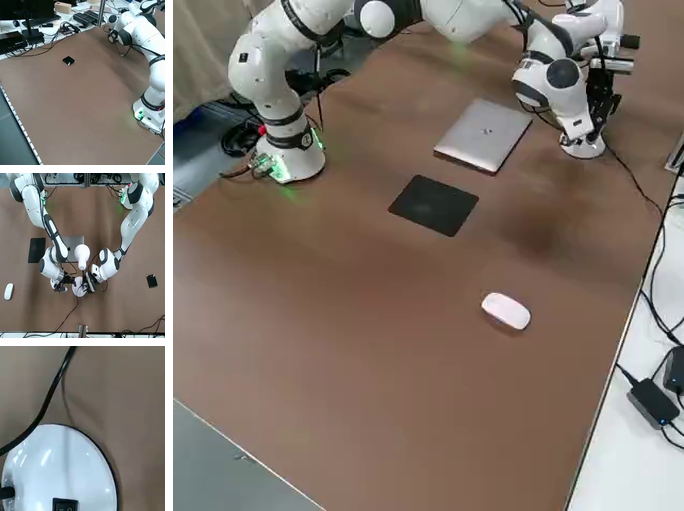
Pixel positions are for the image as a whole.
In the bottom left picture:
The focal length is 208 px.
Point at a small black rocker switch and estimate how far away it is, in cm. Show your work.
Location: (65, 509)
Edges: (52, 507), (77, 509)
Span in the image = sqrt((77 - 52)**2 + (509 - 507)**2) = 25 px
Physical span ~ 2.1 cm
Distance from the camera = focal length * physical span / span in the image = 208 * 2.1 / 25 = 17.5 cm
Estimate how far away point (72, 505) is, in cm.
17.2
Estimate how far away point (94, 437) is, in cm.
18.3
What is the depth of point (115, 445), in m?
0.171
